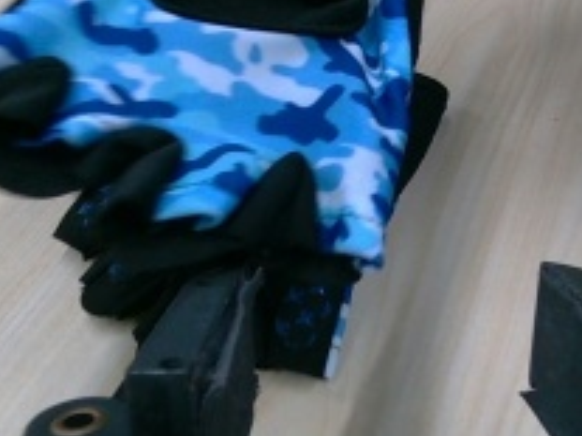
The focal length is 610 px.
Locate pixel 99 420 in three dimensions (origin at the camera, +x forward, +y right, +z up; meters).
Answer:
(0.067, -0.021, -0.022)

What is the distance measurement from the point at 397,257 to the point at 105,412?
4.64 inches

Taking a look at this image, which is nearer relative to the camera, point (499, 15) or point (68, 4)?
point (68, 4)

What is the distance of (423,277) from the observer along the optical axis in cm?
16.8

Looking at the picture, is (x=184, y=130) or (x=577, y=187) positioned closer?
(x=184, y=130)

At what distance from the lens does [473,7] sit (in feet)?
0.82

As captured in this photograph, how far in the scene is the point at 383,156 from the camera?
0.380 ft

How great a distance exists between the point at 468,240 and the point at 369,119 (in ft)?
0.24

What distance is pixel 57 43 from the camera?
0.401ft

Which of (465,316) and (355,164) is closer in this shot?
(355,164)

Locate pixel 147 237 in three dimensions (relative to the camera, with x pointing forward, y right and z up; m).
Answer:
(0.111, -0.025, -0.004)

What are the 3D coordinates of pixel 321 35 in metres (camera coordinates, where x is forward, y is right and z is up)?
(0.124, 0.007, 0.036)

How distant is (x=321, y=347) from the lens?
0.489 ft

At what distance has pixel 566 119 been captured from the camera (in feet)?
0.67

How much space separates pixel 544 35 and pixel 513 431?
16.1 cm

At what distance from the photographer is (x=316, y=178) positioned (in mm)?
114

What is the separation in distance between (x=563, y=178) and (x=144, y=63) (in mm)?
131

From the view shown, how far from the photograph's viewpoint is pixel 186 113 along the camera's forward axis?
0.12 m

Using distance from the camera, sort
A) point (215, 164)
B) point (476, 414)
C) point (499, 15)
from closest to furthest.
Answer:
point (215, 164)
point (476, 414)
point (499, 15)

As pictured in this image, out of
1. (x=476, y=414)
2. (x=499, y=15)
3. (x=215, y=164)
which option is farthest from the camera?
(x=499, y=15)

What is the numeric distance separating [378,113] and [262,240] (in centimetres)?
3.6

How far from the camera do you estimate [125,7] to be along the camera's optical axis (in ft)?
0.42
